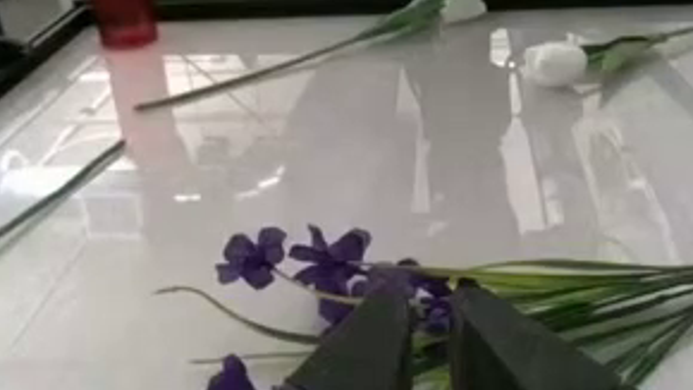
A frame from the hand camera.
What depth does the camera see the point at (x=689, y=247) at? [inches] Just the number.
14.6
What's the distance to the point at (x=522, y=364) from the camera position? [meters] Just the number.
0.079
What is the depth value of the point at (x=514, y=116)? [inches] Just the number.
20.0
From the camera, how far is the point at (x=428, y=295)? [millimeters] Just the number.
320
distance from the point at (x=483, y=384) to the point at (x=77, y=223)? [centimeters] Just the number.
38.4
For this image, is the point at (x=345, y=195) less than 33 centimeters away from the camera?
no
